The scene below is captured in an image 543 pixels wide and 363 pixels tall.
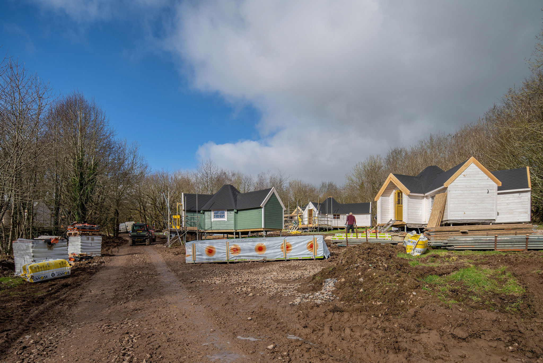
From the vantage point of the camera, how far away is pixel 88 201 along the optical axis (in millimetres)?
29312

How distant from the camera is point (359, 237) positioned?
65.5 feet

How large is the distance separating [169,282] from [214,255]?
485 cm

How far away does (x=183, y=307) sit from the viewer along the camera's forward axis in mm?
7805

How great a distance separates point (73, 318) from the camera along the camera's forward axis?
7.01m

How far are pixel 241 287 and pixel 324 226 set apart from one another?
116 ft

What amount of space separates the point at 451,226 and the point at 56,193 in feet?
103

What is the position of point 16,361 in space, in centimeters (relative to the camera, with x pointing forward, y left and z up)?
(473, 410, -289)

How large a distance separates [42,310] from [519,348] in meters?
10.3

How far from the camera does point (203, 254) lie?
16203 millimetres

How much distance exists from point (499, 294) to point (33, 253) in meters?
16.4

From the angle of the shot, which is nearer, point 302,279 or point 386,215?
point 302,279

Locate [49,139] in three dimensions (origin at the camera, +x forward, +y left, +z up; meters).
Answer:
(19.56, 14.75, 2.80)

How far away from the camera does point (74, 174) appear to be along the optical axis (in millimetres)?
28141

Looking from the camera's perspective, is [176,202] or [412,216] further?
[176,202]

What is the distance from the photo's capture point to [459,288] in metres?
7.11

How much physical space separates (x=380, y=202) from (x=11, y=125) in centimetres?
2439

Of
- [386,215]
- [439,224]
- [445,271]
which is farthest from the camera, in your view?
[386,215]

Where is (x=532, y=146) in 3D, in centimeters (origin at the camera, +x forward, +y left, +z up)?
(2019, -1786, 238)

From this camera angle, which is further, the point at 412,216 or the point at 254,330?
the point at 412,216

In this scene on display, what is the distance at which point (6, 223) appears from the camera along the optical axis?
2006cm

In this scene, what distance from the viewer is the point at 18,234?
19.5m

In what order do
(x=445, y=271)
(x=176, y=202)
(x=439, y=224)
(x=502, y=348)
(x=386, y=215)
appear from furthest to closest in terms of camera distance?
1. (x=176, y=202)
2. (x=386, y=215)
3. (x=439, y=224)
4. (x=445, y=271)
5. (x=502, y=348)
